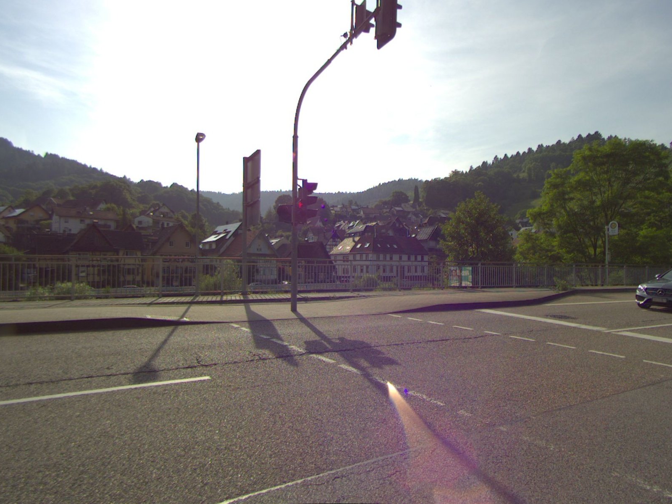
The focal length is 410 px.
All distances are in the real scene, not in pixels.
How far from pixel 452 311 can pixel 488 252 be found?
51.2 ft

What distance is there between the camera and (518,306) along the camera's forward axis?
12.3m

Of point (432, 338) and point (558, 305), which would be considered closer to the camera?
point (432, 338)

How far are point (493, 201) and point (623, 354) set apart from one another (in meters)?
21.0

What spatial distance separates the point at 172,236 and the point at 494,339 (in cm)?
7466

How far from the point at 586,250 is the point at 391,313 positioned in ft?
94.7

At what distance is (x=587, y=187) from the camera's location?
28862 millimetres

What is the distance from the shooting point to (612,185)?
28.7m

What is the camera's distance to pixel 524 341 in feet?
24.0

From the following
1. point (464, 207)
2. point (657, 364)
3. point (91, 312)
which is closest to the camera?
point (657, 364)

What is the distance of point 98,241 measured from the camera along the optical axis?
66.1 metres

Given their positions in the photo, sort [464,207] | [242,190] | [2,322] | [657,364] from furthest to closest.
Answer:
1. [464,207]
2. [242,190]
3. [2,322]
4. [657,364]

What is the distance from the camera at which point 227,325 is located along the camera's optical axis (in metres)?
8.34

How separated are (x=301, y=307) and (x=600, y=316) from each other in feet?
25.5

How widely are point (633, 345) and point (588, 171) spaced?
29.3 meters

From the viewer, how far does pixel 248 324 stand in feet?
28.2

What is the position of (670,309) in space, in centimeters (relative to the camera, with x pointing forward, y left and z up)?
(1265, -1039, -171)

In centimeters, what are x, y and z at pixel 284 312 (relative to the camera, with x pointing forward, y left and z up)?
(1012, 125, -141)

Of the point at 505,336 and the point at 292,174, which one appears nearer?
the point at 505,336

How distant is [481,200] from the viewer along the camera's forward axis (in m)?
26.5

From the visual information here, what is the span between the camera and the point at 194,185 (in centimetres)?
1352

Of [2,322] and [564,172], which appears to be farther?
[564,172]

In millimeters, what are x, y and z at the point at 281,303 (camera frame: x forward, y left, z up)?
(11845, 1562, -1406)
